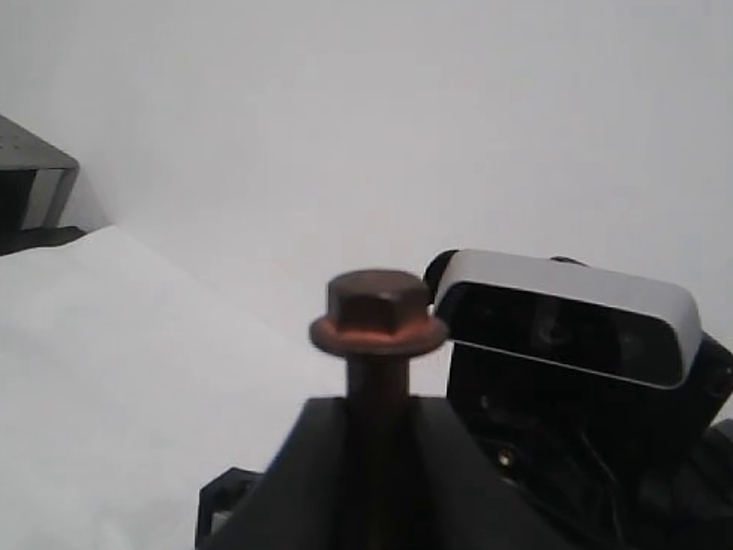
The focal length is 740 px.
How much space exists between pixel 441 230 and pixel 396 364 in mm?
642

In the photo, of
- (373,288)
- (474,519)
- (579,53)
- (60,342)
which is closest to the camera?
(474,519)

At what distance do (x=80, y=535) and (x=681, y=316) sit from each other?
0.37 metres

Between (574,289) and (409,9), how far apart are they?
1.843ft

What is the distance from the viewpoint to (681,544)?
27.9 centimetres

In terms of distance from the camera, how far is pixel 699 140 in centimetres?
66.0

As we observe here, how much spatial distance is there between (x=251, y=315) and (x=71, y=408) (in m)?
0.30

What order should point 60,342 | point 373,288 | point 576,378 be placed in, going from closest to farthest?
point 373,288, point 576,378, point 60,342

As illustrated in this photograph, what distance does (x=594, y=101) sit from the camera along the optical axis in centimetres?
67.7

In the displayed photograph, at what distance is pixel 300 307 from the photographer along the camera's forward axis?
2.620ft

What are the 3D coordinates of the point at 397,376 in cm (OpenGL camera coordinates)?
(0.4, -1.4, -10.4)

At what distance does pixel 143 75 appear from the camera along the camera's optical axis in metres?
0.80

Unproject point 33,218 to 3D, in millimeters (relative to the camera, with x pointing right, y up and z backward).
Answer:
(-368, 63, -824)

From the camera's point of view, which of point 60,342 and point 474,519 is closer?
point 474,519

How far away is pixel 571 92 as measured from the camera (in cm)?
68.0

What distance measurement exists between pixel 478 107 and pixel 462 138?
3.3 centimetres

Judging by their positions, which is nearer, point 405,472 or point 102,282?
point 405,472

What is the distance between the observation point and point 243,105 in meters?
0.77

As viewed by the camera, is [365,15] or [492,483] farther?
[365,15]

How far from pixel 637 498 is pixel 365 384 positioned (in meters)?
0.20

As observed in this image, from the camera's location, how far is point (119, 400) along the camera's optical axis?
1.868 feet

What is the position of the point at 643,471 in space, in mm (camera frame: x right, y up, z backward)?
(98, -69, -265)

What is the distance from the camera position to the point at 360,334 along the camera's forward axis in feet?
0.33
